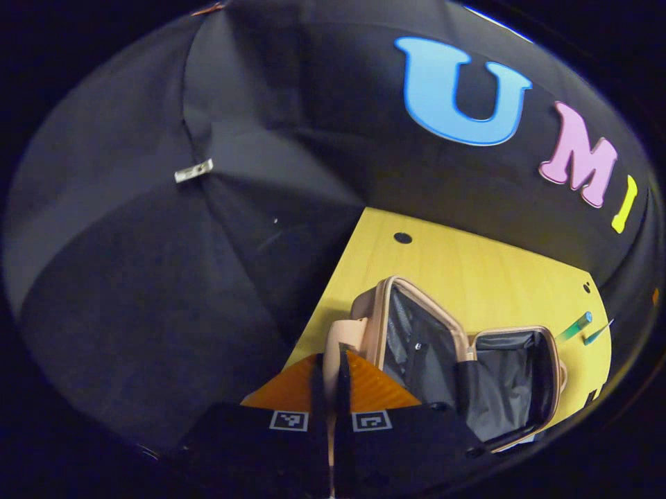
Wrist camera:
Question: How distant is point 270,308 from point 392,98?
[a] 69.7cm [b] 38.3cm
Answer: [a]

Question: Which is nearer in depth, point 379,201 or point 392,98?
[a] point 379,201 [b] point 392,98
Answer: [b]

Question: Point 291,412 vs point 242,169, which is nearer the lens?
[a] point 242,169 [b] point 291,412
Answer: [b]

Question: At what distance from the camera does point 268,208 appear?
[a] 55.5cm [b] 119.8cm [c] 258.3cm [d] 25.7cm
Answer: [a]

Question: How much distance separates the camera from point 270,308?
[a] 61.8cm [b] 95.8cm
Answer: [a]

Question: Next, the distance between point 268,208 and point 379,201.
[a] 31.7cm [b] 53.1cm [c] 19.0cm
Answer: [a]

